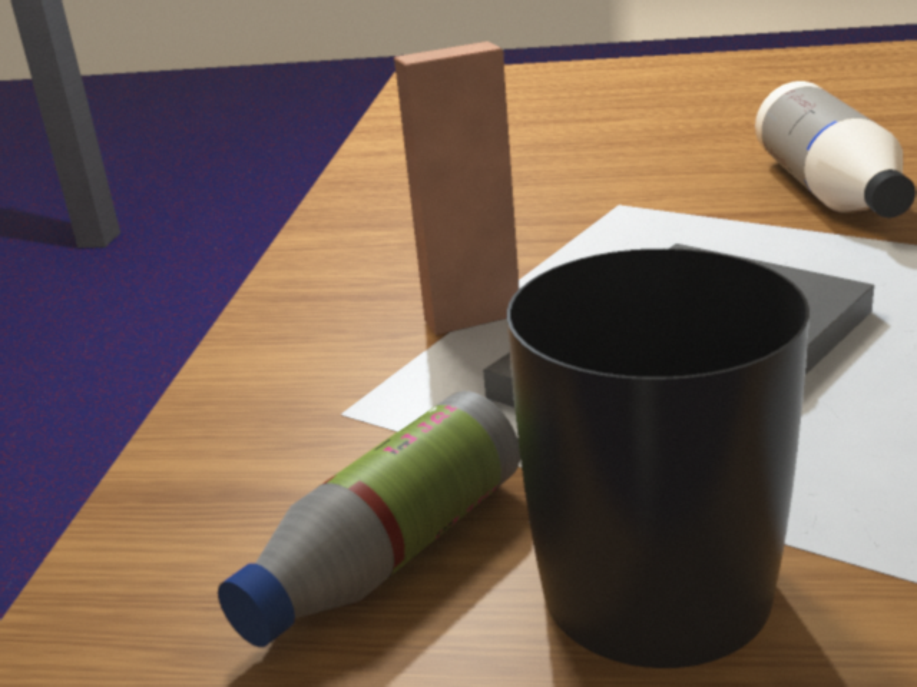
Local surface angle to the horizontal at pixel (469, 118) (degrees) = 90
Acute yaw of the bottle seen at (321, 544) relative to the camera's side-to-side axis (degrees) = 51
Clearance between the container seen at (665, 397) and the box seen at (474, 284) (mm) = 209
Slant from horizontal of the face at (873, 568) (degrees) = 4
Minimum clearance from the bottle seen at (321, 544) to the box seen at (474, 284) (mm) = 141
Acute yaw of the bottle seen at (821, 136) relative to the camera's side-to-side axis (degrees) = 86
